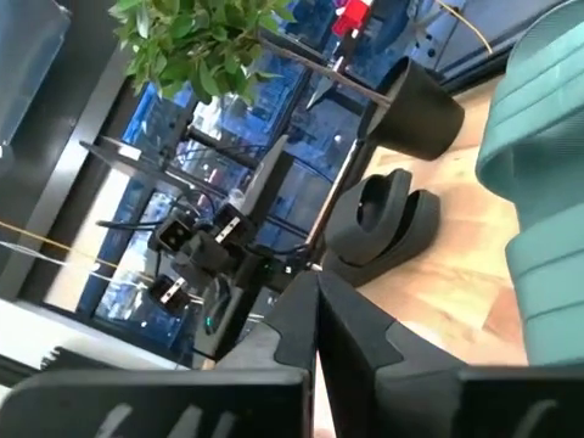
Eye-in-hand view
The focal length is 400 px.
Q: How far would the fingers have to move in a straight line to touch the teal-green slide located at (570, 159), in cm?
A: 18.8 centimetres
